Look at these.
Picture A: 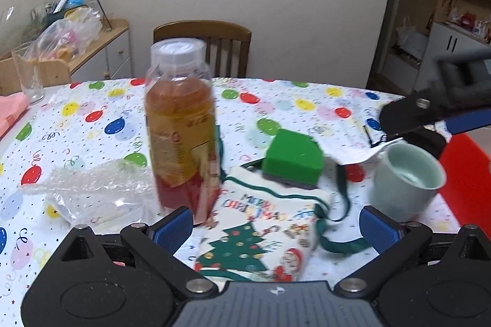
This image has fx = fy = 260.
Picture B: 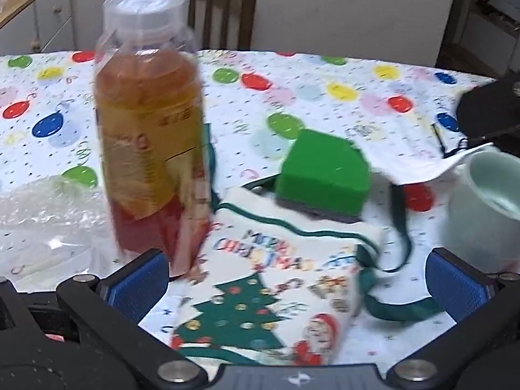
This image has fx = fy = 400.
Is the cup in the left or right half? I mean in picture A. right
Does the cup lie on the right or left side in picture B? right
